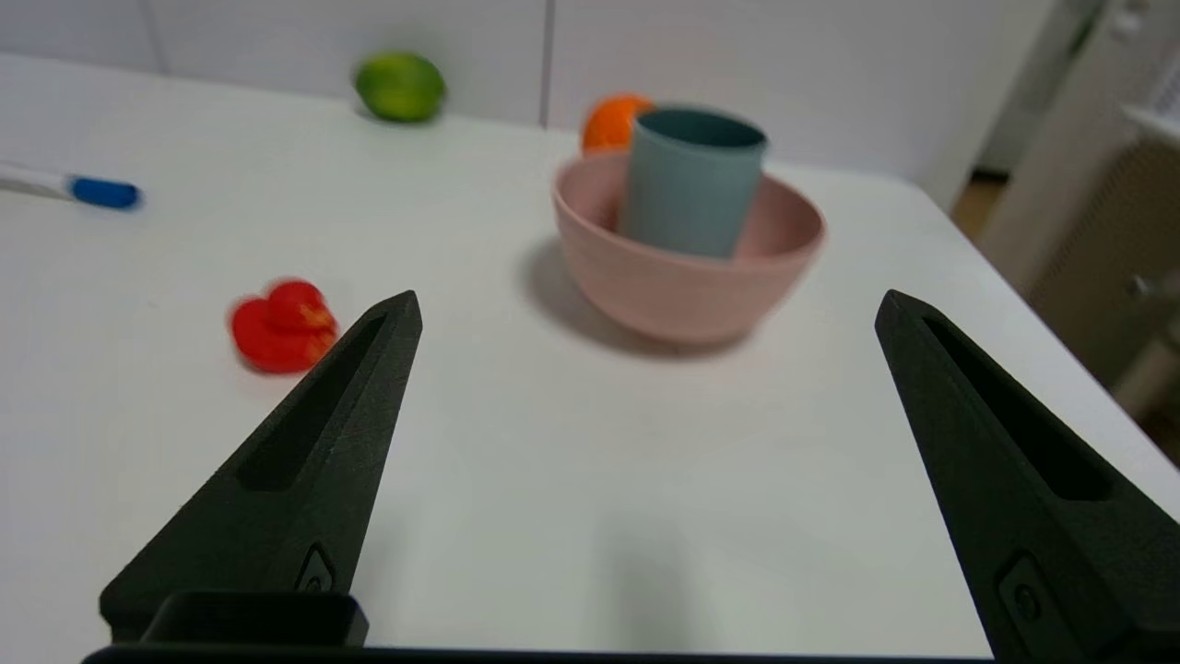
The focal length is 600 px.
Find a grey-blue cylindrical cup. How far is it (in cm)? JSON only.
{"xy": [682, 160], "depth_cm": 28.9}
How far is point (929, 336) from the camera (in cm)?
10.2
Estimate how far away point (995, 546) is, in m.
0.080
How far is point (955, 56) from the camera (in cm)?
56.2
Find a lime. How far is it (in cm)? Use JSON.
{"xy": [399, 84], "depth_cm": 56.2}
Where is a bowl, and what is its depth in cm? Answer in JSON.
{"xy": [686, 298], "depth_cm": 28.6}
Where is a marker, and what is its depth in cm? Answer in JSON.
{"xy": [76, 187], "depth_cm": 38.9}
